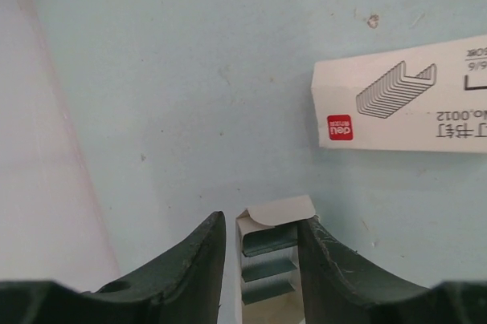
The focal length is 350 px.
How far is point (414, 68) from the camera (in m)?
0.092
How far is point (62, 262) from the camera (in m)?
0.261
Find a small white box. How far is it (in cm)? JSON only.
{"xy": [422, 98], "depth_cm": 9.3}
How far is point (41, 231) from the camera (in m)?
0.253
